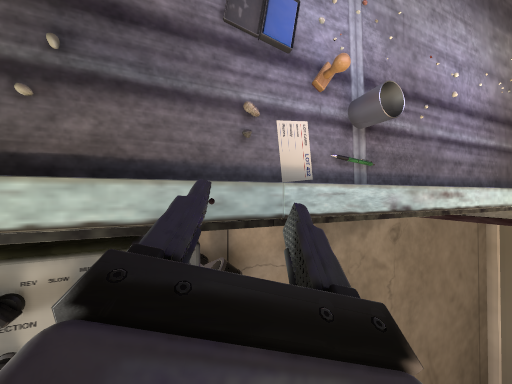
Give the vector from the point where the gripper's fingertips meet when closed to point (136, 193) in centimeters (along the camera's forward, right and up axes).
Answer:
(12.0, -16.0, 1.0)

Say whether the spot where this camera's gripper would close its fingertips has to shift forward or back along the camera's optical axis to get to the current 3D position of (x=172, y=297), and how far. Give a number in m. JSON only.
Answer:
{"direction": "back", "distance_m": 0.101}

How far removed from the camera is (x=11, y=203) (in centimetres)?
22.7

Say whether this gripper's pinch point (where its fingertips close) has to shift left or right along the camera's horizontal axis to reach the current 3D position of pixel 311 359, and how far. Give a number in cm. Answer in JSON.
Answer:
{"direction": "right", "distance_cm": 1.9}

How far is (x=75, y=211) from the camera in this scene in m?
0.249

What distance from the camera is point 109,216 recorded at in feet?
0.858

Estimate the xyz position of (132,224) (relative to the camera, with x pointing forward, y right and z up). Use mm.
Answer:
(271, -169, -45)

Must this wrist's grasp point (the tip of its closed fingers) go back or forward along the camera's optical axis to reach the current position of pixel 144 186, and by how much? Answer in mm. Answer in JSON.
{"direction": "forward", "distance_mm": 124}

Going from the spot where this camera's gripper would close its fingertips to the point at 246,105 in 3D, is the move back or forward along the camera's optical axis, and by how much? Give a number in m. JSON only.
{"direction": "forward", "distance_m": 0.213}

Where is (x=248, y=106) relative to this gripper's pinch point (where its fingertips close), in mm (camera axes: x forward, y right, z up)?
(213, -9, 170)

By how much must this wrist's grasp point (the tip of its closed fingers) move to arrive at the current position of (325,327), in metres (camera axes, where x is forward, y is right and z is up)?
(-0.097, 0.025, -0.027)

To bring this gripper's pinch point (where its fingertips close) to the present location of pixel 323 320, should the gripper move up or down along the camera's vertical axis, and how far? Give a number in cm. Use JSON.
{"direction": "down", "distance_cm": 2.6}

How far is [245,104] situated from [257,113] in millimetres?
27

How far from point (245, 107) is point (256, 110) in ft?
0.070

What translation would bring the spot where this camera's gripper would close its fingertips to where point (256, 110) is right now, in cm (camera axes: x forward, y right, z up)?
(21.9, 0.6, 16.5)

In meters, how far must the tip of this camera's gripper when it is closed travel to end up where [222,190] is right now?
0.171

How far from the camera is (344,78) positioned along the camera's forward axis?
472 mm

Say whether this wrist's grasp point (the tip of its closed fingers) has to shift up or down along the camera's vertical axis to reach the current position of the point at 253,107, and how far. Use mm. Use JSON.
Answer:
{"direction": "up", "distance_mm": 170}

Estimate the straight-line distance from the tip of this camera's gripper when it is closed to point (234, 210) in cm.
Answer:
17.4
